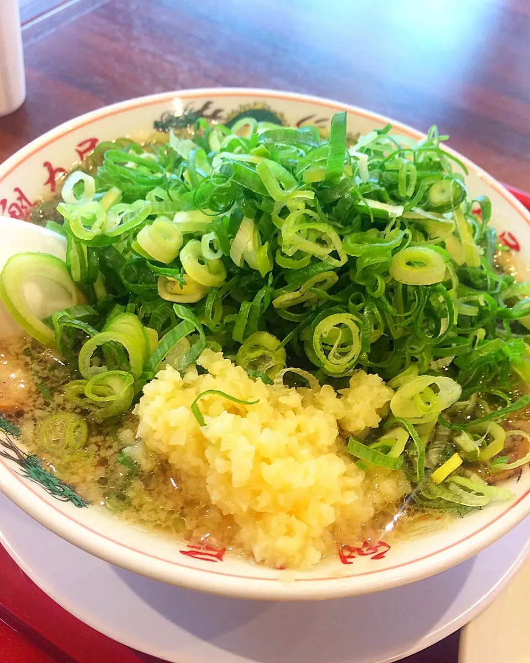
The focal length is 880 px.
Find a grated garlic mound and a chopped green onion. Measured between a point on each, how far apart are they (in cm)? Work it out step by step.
Grated garlic mound: pixel (270, 455), depth ~ 29.2 cm
Chopped green onion: pixel (215, 393), depth ~ 30.0 cm
Difference in the image plane ~ 2.8 cm
Depth difference = 30.0 - 29.2 = 0.8 cm
Straight-line distance = sqrt(difference in the image plane**2 + depth difference**2) = sqrt(2.8**2 + 0.8**2) = 2.9 cm
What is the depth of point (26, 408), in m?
0.33
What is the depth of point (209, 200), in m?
0.33
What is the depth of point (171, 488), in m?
0.32
